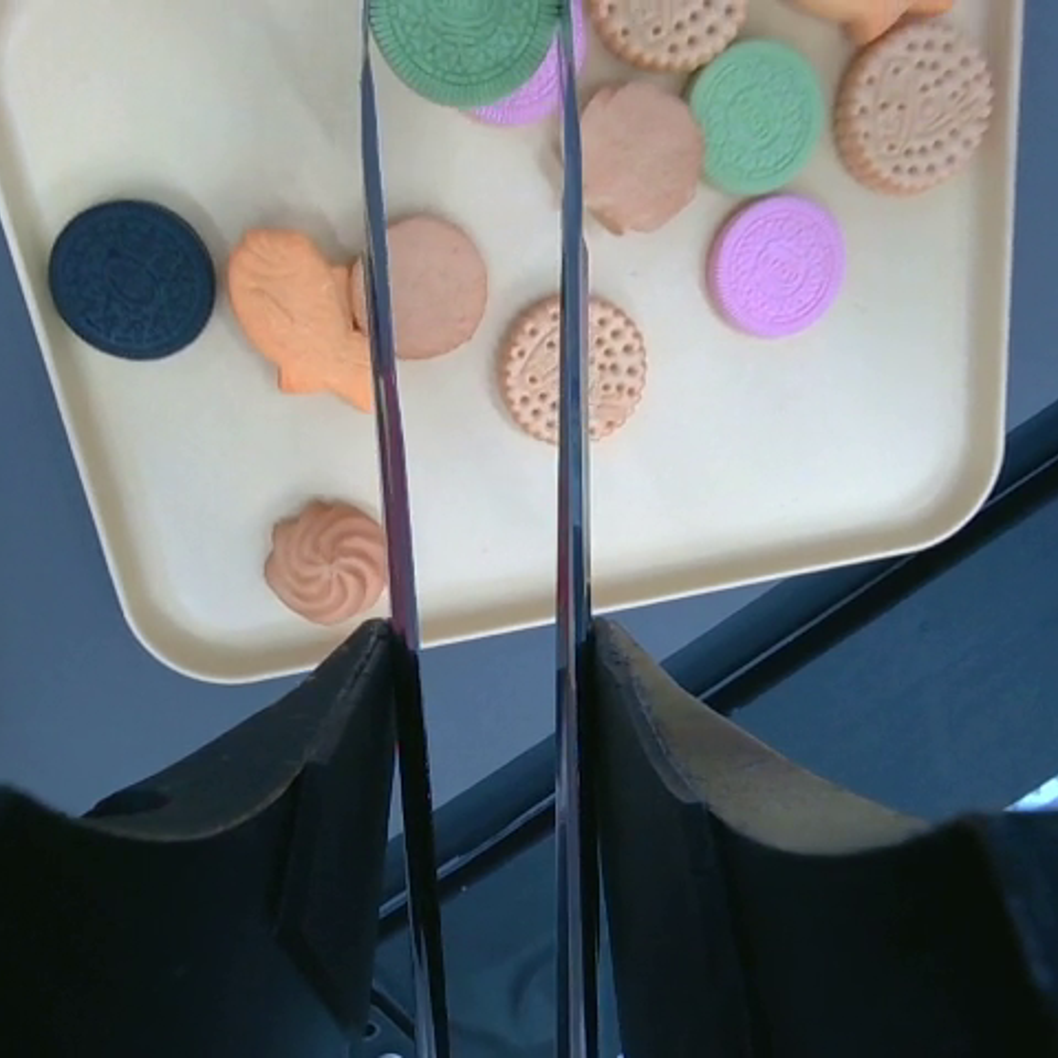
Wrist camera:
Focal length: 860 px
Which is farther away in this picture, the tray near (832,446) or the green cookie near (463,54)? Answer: The tray.
